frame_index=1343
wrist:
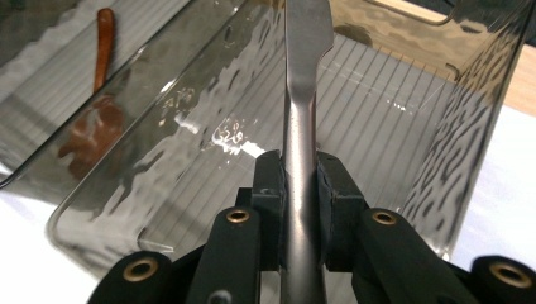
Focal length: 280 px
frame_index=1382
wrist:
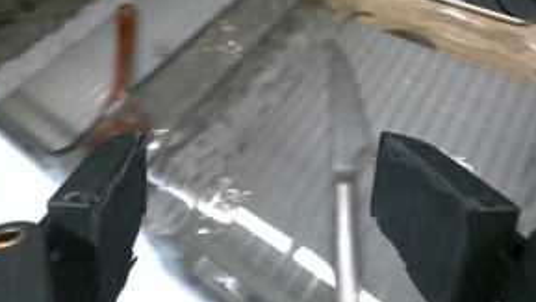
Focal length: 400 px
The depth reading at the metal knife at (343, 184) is 24.9 centimetres.
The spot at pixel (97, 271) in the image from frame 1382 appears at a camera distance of 6.6 centimetres.
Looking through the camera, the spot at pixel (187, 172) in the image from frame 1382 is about 21.4 centimetres away.
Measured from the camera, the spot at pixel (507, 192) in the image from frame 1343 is 18.6 centimetres away.
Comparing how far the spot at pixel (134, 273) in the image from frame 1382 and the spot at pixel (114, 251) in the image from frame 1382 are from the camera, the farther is the spot at pixel (134, 273) in the image from frame 1382.
